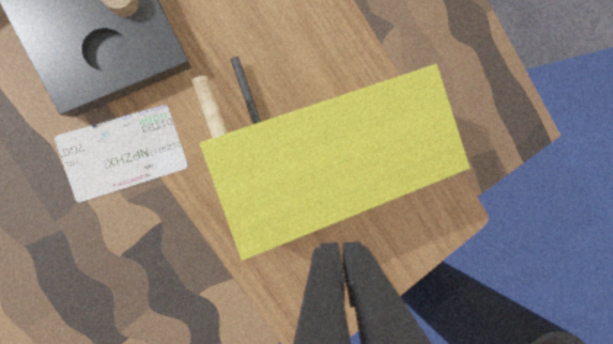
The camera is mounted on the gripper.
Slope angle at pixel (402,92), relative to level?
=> 0 deg.
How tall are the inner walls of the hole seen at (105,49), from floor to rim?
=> 1.1 cm.
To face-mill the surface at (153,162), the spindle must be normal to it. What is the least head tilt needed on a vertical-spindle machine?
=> 0 deg.
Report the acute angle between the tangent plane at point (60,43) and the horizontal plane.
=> 0 deg.
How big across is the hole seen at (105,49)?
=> 3.2 cm.
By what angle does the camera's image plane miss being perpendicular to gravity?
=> 11 deg.
